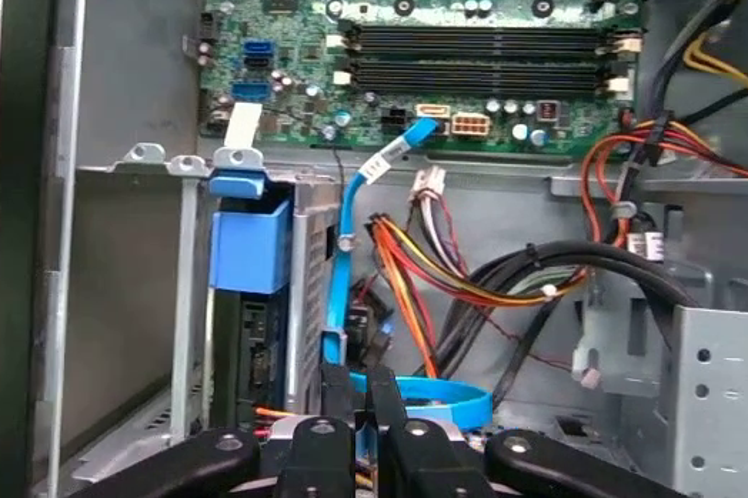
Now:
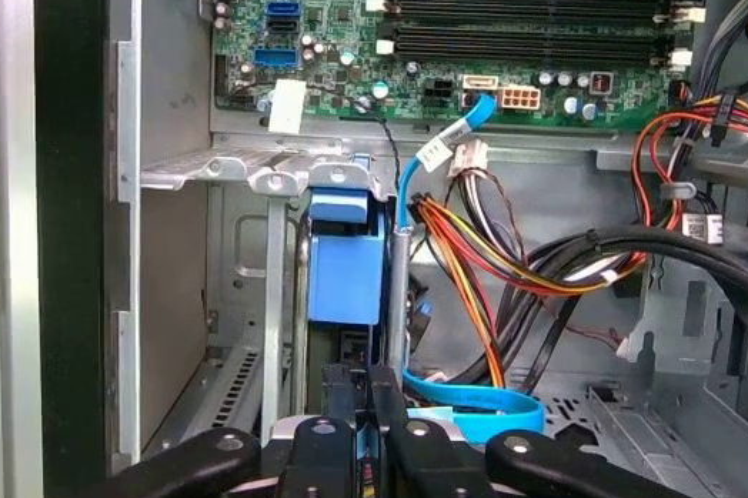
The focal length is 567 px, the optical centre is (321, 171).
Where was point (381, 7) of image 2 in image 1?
[340, 43]
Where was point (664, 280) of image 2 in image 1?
[605, 297]
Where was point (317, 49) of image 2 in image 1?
[285, 81]
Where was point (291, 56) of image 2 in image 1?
[265, 89]
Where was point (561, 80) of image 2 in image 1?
[508, 108]
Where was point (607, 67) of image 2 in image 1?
[554, 96]
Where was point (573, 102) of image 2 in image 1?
[522, 128]
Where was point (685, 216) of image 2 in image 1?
[631, 236]
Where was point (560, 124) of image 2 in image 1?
[513, 151]
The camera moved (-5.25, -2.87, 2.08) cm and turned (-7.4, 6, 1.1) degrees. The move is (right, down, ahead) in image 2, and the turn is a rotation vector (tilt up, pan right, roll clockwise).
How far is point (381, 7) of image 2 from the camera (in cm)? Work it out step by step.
In image 1: (340, 43)
Lens distortion: small
Corrected for the turn = (340, 43) rotated by (7.4, -6, -1.1) degrees = (277, -37)
Shift in x = 277 - 381 = -104 px
Pixels from centre = 277 - 321 = -44 px
Depth = (focal length * move right - pixels from centre * move ahead) / shift = (567 * (-5.25) - (-44) * 2.08) / (-104) = (-2976.75 - (-91.52)) / (-104) = -2885.23 / (-104) = 27.7 cm
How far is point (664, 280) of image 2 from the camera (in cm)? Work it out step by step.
In image 1: (605, 297)
Lens distortion: small
Corrected for the turn = (605, 297) rotated by (7.4, -6, -1.1) degrees = (531, 213)
Shift in x = 531 - 664 = -133 px
Pixels from centre = 531 - 321 = 210 px
Depth = (focal length * move right - pixels from centre * move ahead) / shift = (567 * (-5.25) - 210 * 2.08) / (-133) = (-2976.75 - 436.8) / (-133) = -3413.55 / (-133) = 25.7 cm
